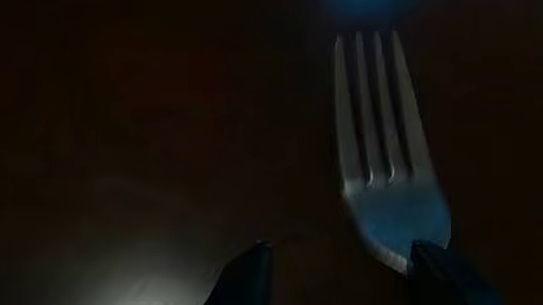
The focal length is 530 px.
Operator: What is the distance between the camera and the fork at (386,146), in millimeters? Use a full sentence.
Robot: By my estimate, the fork at (386,146) is 124 millimeters from the camera.
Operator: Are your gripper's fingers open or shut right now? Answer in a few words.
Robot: Open, with a gap between them
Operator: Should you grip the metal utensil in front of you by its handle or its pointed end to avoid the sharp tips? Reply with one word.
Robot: Handle
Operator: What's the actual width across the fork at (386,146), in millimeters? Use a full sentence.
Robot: The estimated width of the fork at (386,146) is 22 millimeters.
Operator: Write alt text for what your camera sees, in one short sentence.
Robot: A metal fork lies on a dark surface in dim light, with black gripper fingertips at the bottom edge.
